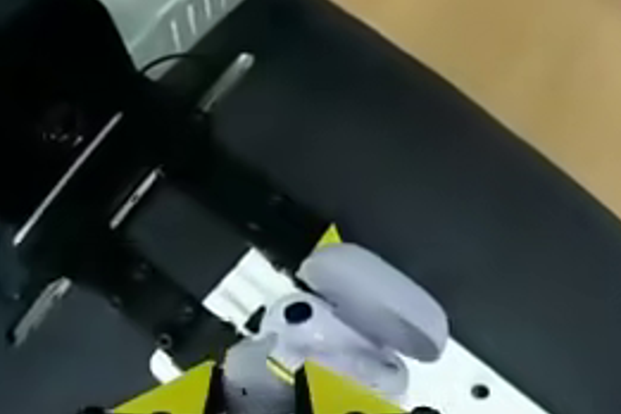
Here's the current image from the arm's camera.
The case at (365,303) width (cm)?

2.0

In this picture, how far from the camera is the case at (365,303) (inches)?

5.4

